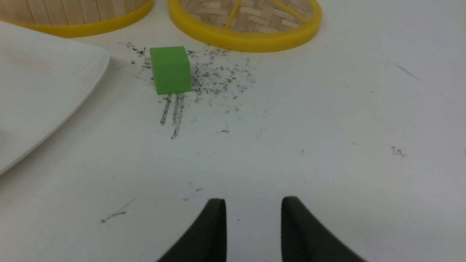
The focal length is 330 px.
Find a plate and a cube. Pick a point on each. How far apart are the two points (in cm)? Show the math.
Plate: pixel (52, 66), depth ≈ 34.6 cm
Cube: pixel (169, 57), depth ≈ 32.7 cm
Offset in the image plane ≈ 12.5 cm
Depth offset = 34.6 − 32.7 = 1.9 cm
Distance = √(offset in the image plane² + depth offset²) = √(12.5² + 1.9²) = 12.6 cm
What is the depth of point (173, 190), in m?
0.25
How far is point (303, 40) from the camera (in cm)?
42.8
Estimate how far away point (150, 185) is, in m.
0.26
